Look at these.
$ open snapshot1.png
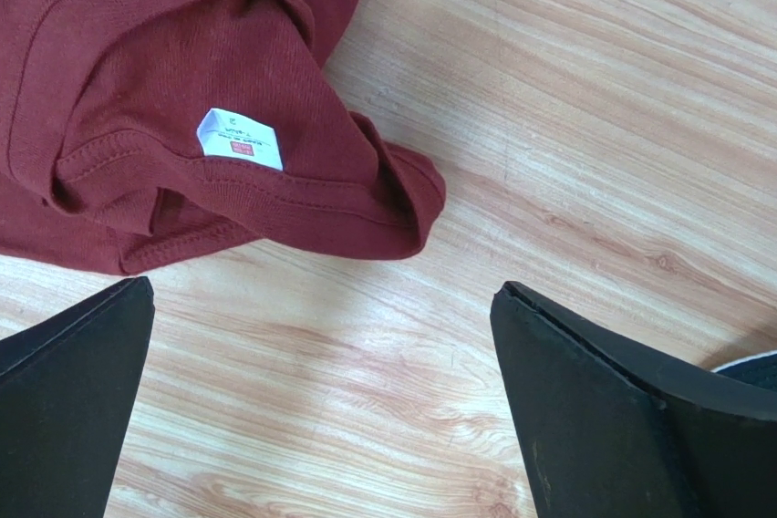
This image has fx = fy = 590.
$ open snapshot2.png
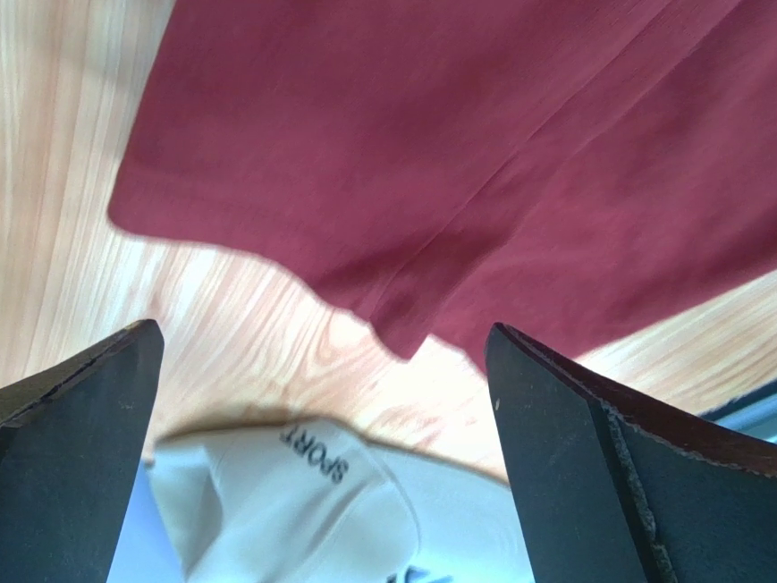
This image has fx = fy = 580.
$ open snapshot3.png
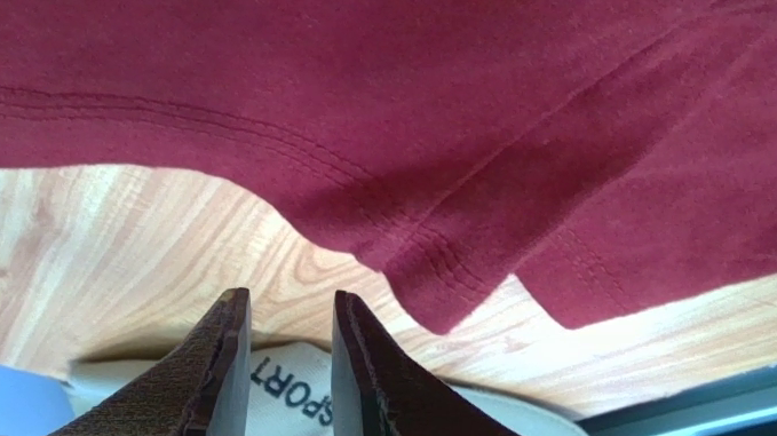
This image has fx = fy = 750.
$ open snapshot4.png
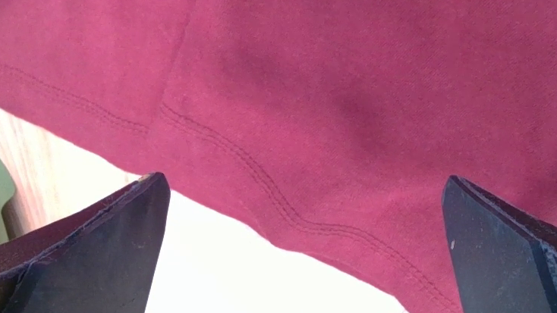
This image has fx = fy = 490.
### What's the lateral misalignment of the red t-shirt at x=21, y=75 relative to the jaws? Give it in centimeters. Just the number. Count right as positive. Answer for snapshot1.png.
-10.3

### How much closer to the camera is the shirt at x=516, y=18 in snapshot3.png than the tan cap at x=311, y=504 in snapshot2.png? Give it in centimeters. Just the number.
19.2

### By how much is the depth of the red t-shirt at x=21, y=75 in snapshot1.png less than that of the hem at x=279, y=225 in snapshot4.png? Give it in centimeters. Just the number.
3.5

